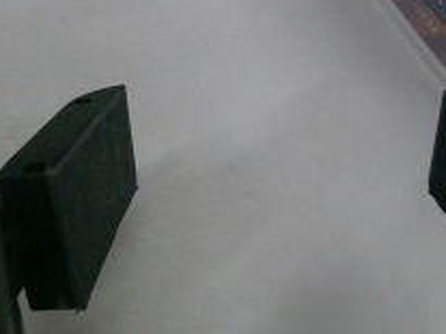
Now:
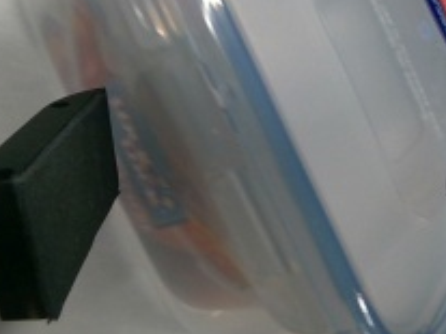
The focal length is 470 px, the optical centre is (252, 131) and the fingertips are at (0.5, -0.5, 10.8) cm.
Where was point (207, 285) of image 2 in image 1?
out of view
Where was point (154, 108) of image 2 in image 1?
out of view
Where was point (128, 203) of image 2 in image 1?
[417, 18]
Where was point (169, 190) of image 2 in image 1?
out of view
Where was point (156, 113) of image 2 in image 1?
out of view
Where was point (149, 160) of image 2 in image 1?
out of view
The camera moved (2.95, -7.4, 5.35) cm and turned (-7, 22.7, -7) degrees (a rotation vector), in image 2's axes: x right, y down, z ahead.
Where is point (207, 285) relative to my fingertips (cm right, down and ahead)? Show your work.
Match in image 1: out of view, so can't triangulate
Estimated depth ≈ 11.6 cm
Right of the camera = (x − centre x) × depth / focal length = (207 − 252) × 11.6 / 470 = -1.1 cm
Down from the camera = (y − centre y) × depth / focal length = (285 − 131) × 11.6 / 470 = 3.8 cm
From the fingertips = (right, down, depth) − fingertips = (-1.1, 3.8, 11.6) − (0.5, -0.5, 10.8) = (-1.6, 4.3, 0.8) cm
Between the fingers? no
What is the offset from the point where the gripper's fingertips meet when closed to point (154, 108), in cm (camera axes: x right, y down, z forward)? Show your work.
Match in image 1: out of view, so can't triangulate
Estimated depth ≈ 9.2 cm
Right of the camera = (x − centre x) × depth / focal length = (154 − 252) × 9.2 / 470 = -1.9 cm
Down from the camera = (y − centre y) × depth / focal length = (108 − 131) × 9.2 / 470 = -0.5 cm
From the fingertips = (right, down, depth) − fingertips = (-1.9, -0.5, 9.2) − (0.5, -0.5, 10.8) = (-2.4, 0.0, -1.6) cm
Between the fingers? maybe
